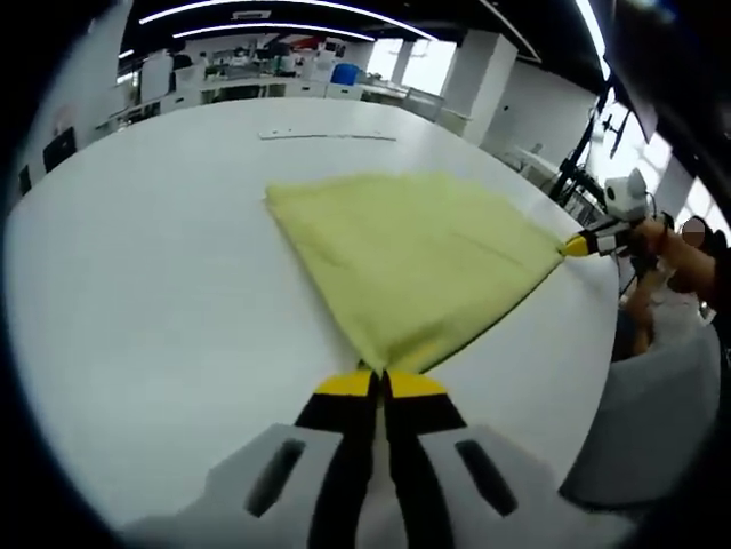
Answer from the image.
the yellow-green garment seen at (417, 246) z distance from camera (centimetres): 21
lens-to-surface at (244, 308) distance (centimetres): 14
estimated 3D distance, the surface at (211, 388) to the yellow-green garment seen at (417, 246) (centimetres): 19
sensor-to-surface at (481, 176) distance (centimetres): 46
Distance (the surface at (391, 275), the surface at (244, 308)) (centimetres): 10
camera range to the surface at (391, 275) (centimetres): 17
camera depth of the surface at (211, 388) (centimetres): 10
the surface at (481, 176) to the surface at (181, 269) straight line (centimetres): 53
